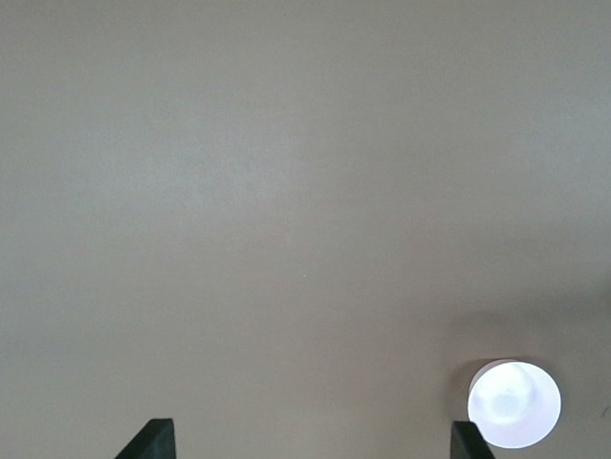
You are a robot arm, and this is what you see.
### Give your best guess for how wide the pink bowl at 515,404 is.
Roughly 12.1cm.

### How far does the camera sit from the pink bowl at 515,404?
Roughly 63.6cm from the viewpoint.

